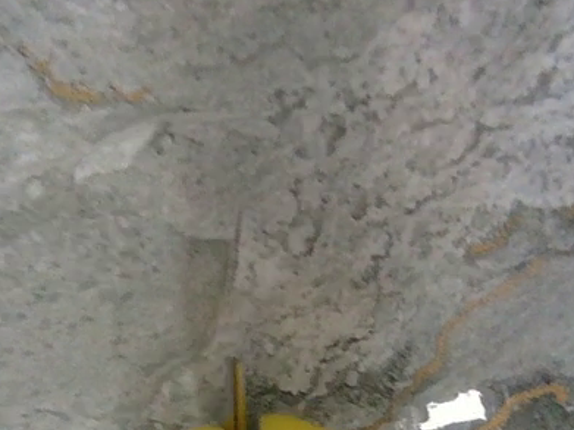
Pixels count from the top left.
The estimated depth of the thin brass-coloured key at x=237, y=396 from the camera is 0.092 metres.
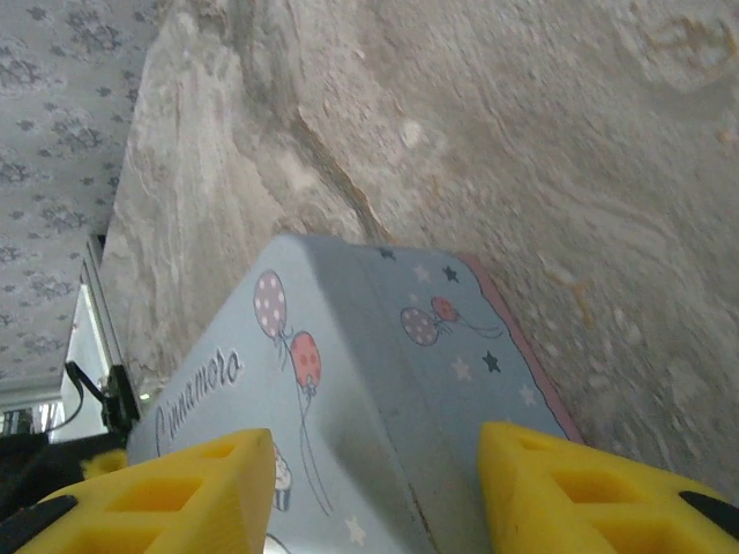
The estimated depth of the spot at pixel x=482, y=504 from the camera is 0.091 metres.
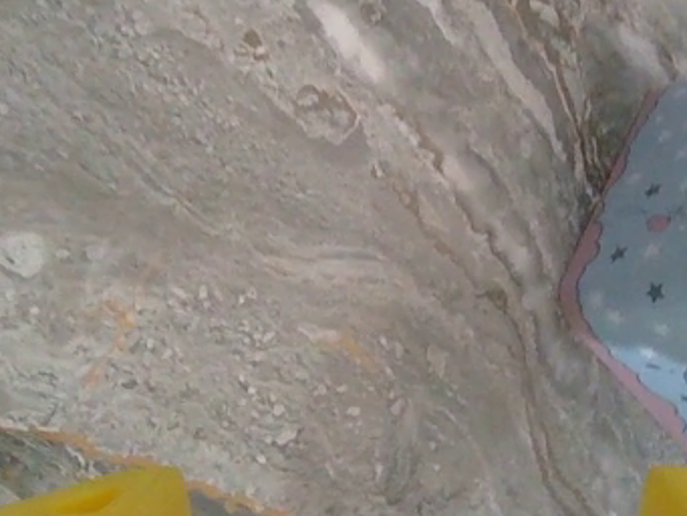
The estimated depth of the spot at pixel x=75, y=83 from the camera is 0.194 metres.
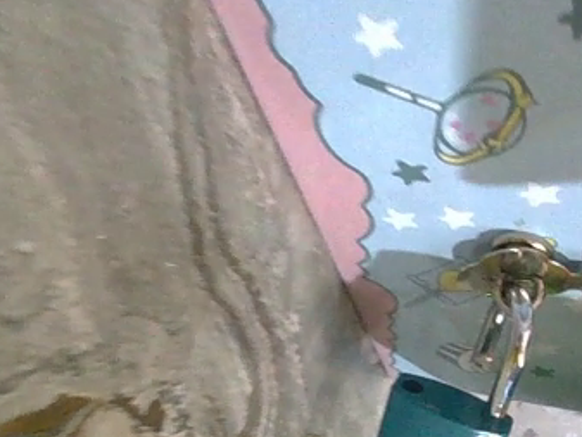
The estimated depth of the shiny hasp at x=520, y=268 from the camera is 0.131 metres.
